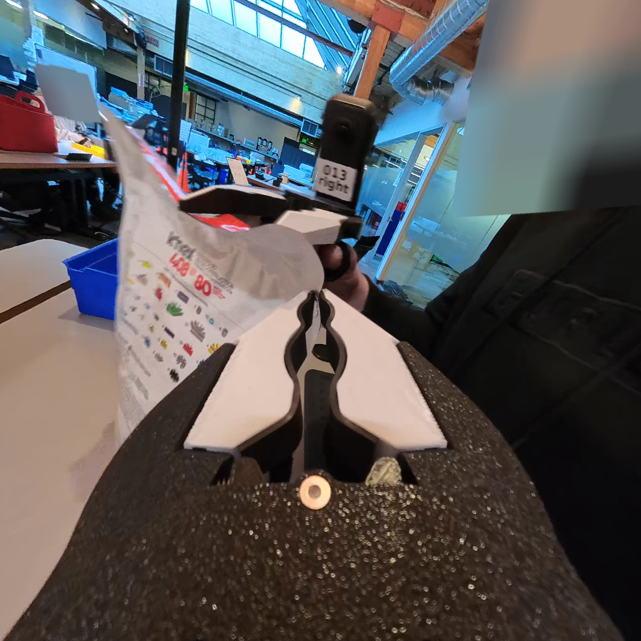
how far behind the point at (174, 337), depth-wise, is the point at (385, 286)? Tell me briefly.
Answer: The point at (385, 286) sits 423.5 cm further back.
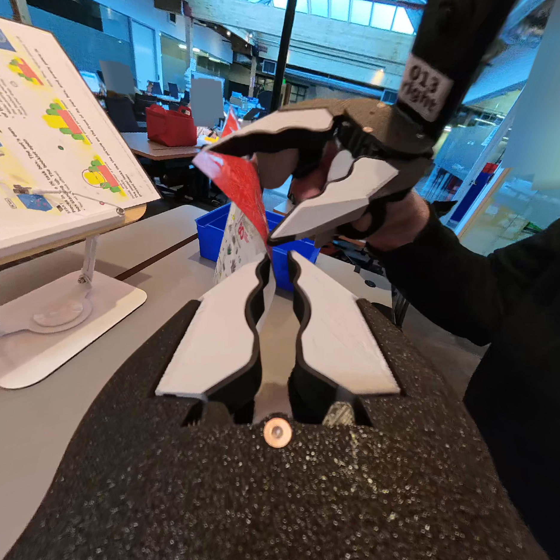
how far behind the point at (13, 141), depth-wise, is the point at (96, 132)? Tell me briefly.
Answer: The point at (96, 132) sits 8.7 cm further back.
